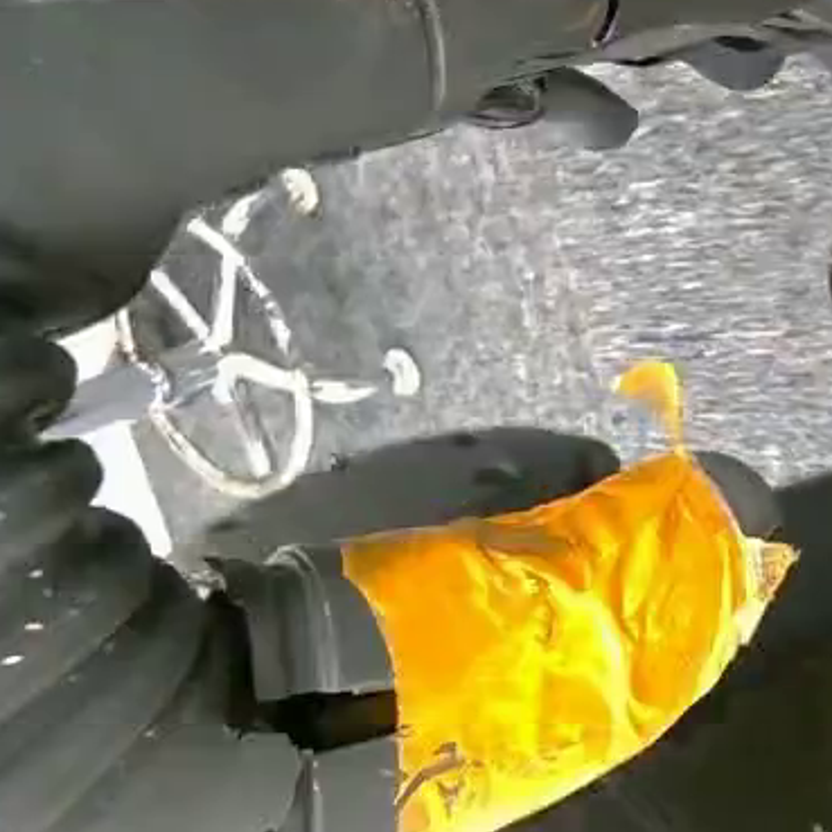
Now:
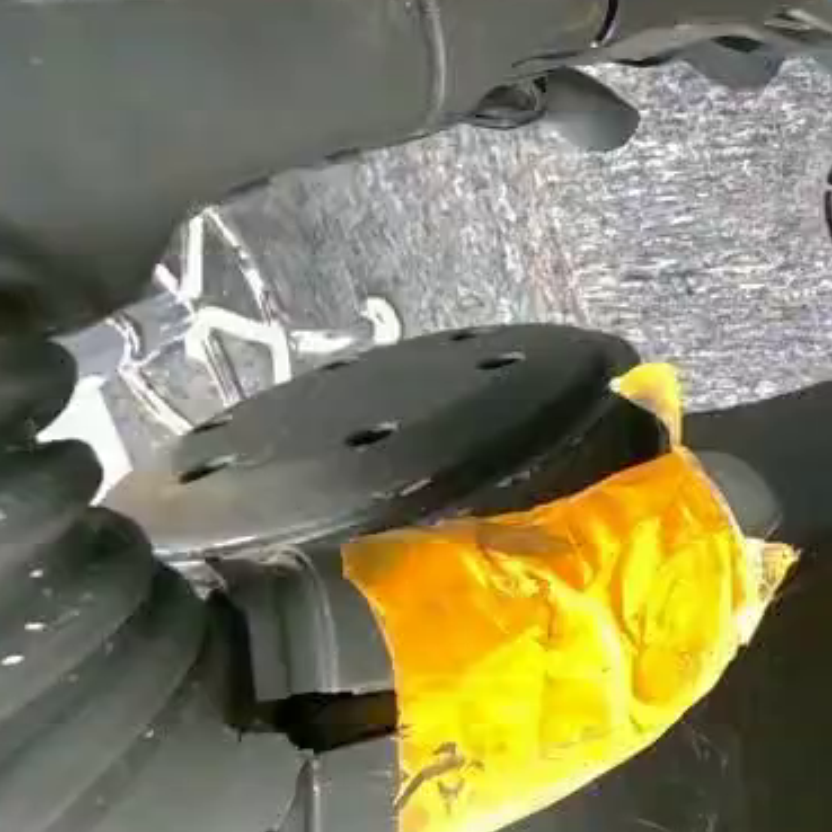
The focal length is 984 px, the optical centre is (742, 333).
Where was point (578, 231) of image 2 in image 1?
[592, 292]
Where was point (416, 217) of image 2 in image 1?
[438, 274]
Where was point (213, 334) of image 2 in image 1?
[239, 380]
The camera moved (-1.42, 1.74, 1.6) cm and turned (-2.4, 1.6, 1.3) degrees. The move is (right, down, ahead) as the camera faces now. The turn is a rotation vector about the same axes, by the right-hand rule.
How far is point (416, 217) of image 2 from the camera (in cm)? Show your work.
In image 1: (438, 274)
Lens distortion: small
With the camera's turn undone = (438, 274) rotated by (2.4, -1.6, -1.3) degrees = (405, 239)
Parallax in y = 239 − 217 = 22 px
Pixels from centre = 239 − 333 = -94 px
Depth = (focal length × move down − pixels from centre × move ahead) / parallax = (984 × 1.74 − (-94) × 1.6) / 22 = (1712.16 − (-150.4)) / 22 = 1862.56 / 22 = 84.7 cm
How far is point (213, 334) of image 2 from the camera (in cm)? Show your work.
In image 1: (239, 380)
Lens distortion: small
With the camera's turn undone = (239, 380) rotated by (2.4, -1.6, -1.3) degrees = (205, 351)
Parallax in y = 351 − 334 = 17 px
Pixels from centre = 351 − 333 = 18 px
Depth = (focal length × move down − pixels from centre × move ahead) / parallax = (984 × 1.74 − 18 × 1.6) / 17 = (1712.16 − 28.8) / 17 = 1683.36 / 17 = 99.0 cm
